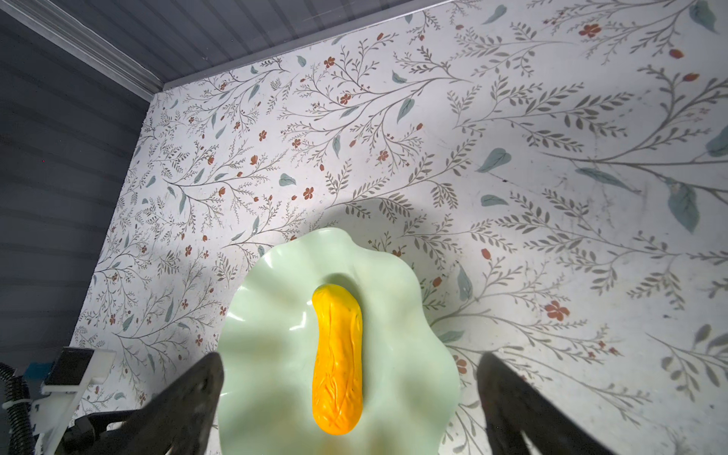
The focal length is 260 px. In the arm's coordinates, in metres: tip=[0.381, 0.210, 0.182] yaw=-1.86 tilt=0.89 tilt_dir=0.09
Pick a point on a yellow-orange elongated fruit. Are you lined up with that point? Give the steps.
Yellow-orange elongated fruit: at (337, 368)
Where the gripper would land if lowered straight down: (415, 341)
Offset right in the image ≈ -0.069 m
Offset up in the image ≈ -0.021 m
Image right, in the arm's axes = (cos(yaw), sin(yaw)) = (cos(-1.86), sin(-1.86)) = (-0.285, -0.958)
Image up, in the arm's axes = (-sin(yaw), cos(yaw)) = (0.958, -0.285)
Move = offset right × image right + offset up × image up = -0.069 × (-0.285, -0.958) + (-0.021) × (0.958, -0.285) = (0.000, 0.072) m
New position = tip + move = (0.381, 0.210) + (0.000, 0.072) = (0.381, 0.282) m
Length of the move = √(0.000² + 0.072²) = 0.072 m
Lined up (within 0.02 m)? 0.072 ≥ 0.02, so no
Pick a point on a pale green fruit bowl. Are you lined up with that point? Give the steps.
Pale green fruit bowl: at (269, 338)
Where the gripper would land if lowered straight down: (415, 341)
Offset right in the image ≈ -0.159 m
Offset up in the image ≈ -0.001 m
Image right, in the arm's axes = (cos(yaw), sin(yaw)) = (cos(-1.86), sin(-1.86)) = (-0.285, -0.958)
Image up, in the arm's axes = (-sin(yaw), cos(yaw)) = (0.958, -0.285)
Move = offset right × image right + offset up × image up = -0.159 × (-0.285, -0.958) + (-0.001) × (0.958, -0.285) = (0.044, 0.153) m
New position = tip + move = (0.381, 0.210) + (0.044, 0.153) = (0.425, 0.363) m
Length of the move = √(0.044² + 0.153²) = 0.159 m
Lined up (within 0.02 m)? 0.159 ≥ 0.02, so no
